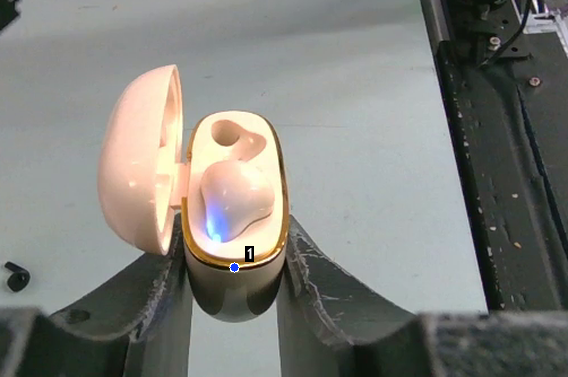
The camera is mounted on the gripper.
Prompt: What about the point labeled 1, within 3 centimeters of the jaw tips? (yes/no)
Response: no

